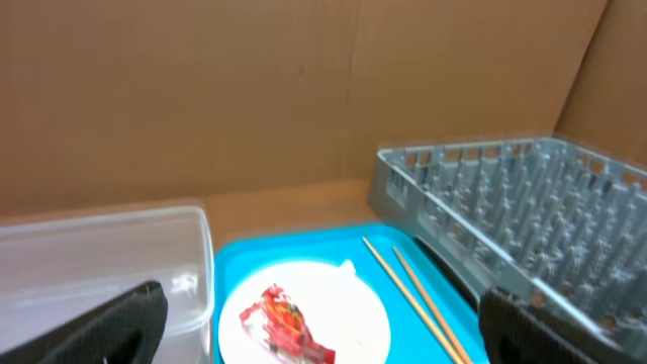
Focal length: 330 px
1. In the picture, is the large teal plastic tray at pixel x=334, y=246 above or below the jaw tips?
above
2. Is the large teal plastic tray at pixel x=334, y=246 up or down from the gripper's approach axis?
down
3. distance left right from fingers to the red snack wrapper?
5.7 centimeters to the left
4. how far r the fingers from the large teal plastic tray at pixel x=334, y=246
42.6 centimeters
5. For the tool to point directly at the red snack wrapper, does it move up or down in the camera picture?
down
